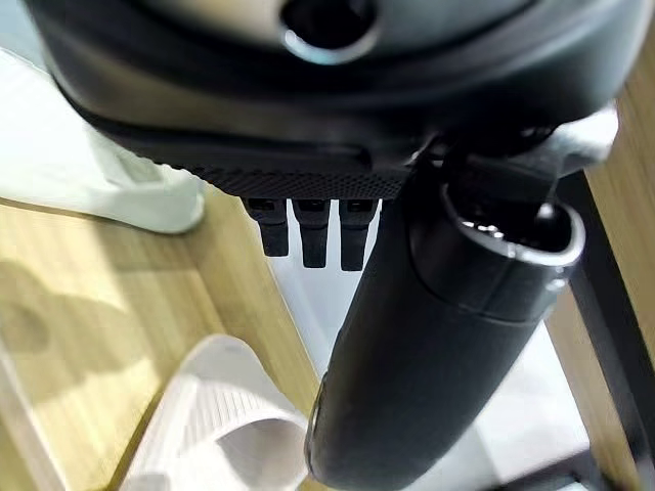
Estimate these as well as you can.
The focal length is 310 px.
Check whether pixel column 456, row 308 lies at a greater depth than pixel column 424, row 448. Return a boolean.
false
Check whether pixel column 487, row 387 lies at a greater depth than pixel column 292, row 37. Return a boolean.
true
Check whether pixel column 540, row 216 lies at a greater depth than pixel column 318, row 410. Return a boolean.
false
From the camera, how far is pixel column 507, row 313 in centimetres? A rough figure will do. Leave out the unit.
6
